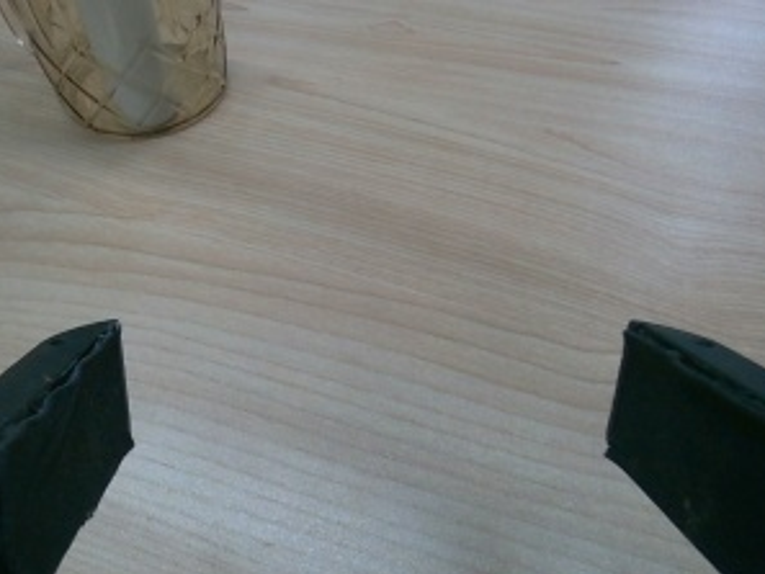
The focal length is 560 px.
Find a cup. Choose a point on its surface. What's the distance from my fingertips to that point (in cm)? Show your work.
Where the fingertips would meet: pixel (362, 351), depth ~ 11.2 cm
Cup: pixel (127, 52), depth ~ 19.7 cm
Forward = object depth - fingertip depth = 19.7 - 11.2 = 8.5 cm
Right of the fingertips ~ -7.6 cm
Down from the fingertips ~ -10.0 cm
Distance = sqrt(forward**2 + right**2 + down**2) = sqrt(8.5**2 + (-7.6)**2 + (-10.0)**2) = 15.2 cm
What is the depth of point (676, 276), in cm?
17.6
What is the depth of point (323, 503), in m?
0.139
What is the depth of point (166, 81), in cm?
20.9
